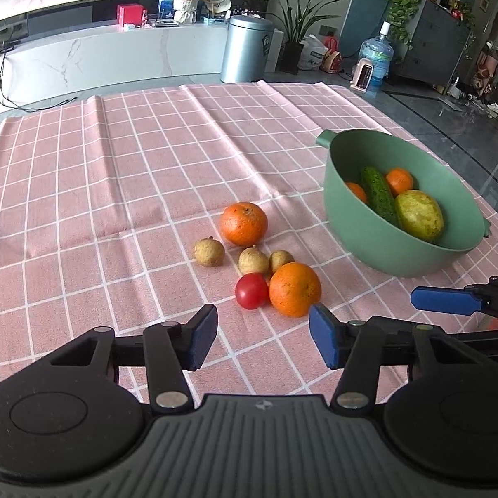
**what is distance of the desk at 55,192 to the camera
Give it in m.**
0.291

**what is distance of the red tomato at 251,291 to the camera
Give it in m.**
0.242

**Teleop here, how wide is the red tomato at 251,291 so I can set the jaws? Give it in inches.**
1.1

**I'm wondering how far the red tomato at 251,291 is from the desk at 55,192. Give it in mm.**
250

